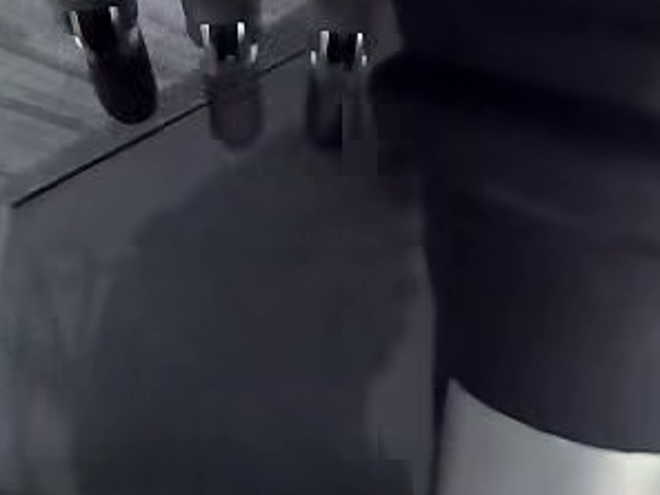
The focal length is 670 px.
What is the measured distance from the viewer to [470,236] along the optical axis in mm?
73

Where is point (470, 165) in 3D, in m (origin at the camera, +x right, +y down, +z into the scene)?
(0.014, -0.008, 0.067)

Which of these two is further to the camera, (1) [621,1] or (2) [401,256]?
(2) [401,256]

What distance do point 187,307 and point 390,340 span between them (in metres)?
0.083

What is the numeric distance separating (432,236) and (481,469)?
3.1 cm

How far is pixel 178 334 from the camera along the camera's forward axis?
214 mm

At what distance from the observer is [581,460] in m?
0.078

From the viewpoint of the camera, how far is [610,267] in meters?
0.065

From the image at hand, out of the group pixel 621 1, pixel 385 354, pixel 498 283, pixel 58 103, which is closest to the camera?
pixel 621 1

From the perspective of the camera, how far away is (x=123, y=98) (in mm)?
160

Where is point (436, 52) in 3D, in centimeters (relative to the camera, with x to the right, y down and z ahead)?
(1.1, -2.0, 6.6)

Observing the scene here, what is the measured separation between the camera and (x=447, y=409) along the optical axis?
89mm

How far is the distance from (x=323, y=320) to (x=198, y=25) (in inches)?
3.00

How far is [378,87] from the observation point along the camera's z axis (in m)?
0.077

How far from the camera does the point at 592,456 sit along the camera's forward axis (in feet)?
0.253

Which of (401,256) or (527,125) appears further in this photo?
(401,256)

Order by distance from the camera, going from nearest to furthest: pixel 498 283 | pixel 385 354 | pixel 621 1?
pixel 621 1 < pixel 498 283 < pixel 385 354

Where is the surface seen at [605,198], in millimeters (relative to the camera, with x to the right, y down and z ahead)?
(25, -5, 61)

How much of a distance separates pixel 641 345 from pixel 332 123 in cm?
10.8

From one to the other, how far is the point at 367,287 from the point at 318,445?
4.0cm

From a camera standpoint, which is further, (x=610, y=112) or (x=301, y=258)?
(x=301, y=258)

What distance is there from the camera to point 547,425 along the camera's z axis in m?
0.078

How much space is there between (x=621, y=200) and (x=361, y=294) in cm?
10.6
